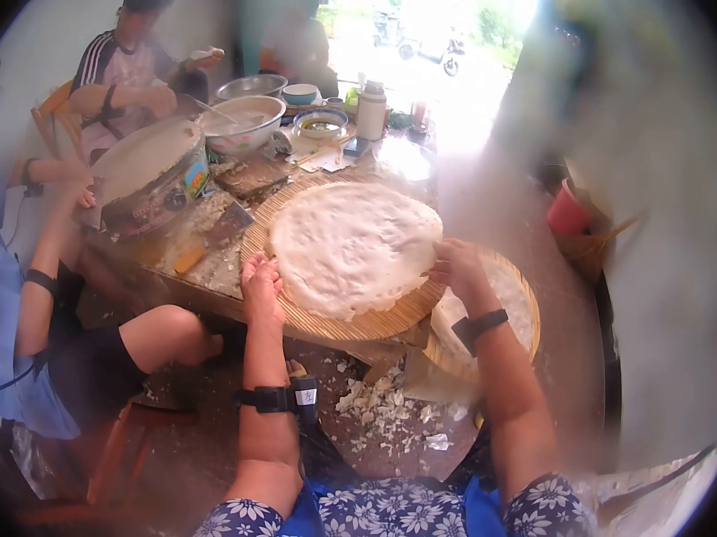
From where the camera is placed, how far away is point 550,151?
152.3 centimetres

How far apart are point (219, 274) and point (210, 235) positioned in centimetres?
10.3

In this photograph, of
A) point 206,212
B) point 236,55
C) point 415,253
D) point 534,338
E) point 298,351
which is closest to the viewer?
point 415,253

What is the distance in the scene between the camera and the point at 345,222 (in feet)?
1.91

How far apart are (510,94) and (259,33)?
1.89 metres

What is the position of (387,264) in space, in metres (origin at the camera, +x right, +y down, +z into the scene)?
(0.053, -0.007, 0.504)

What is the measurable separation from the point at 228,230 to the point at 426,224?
1.343 ft

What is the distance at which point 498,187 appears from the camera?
161.7cm

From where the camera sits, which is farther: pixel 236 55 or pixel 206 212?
pixel 236 55

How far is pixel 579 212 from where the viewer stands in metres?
1.21

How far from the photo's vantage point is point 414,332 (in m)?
0.47

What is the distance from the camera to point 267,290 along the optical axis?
0.36m

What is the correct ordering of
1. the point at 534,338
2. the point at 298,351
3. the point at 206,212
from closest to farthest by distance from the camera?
the point at 206,212 → the point at 534,338 → the point at 298,351

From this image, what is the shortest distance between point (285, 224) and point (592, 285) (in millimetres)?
1608

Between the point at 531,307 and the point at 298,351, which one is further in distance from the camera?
the point at 298,351

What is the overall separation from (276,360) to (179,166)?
1.474 ft

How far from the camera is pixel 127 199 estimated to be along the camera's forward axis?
40.0 cm

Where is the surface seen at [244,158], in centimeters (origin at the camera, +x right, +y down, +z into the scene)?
(-32.0, -31.1, 68.0)

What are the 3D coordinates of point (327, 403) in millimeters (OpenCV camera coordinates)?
(-95, 427, 791)

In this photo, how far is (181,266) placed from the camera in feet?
1.51

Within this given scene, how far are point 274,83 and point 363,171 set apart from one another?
0.61m

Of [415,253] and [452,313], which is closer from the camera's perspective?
[415,253]

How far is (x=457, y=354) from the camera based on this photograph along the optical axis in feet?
2.06
